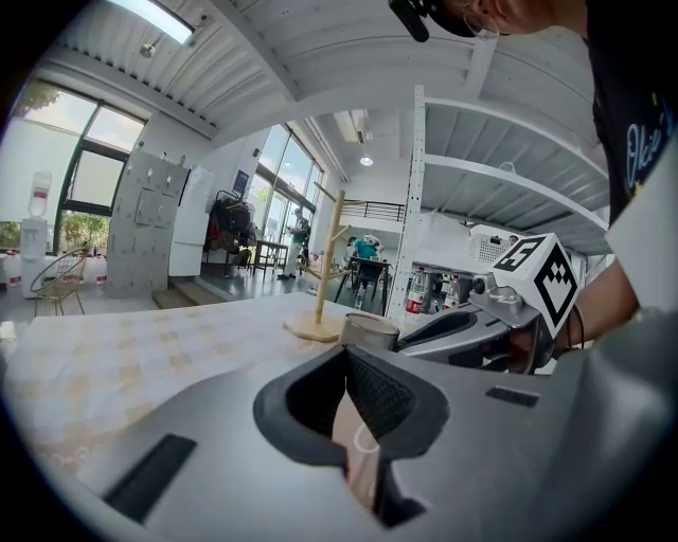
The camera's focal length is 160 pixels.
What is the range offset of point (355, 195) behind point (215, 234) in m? 4.51
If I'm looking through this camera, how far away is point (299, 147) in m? 4.70
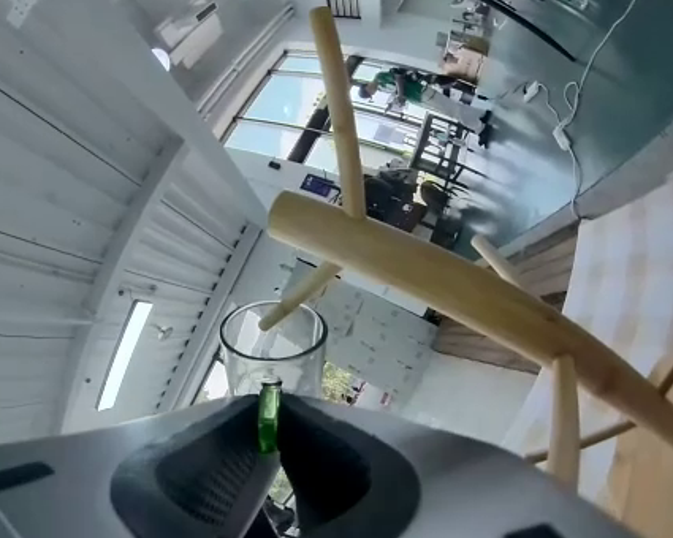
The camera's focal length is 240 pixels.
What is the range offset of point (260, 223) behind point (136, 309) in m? 1.83
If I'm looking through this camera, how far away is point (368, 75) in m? 4.49
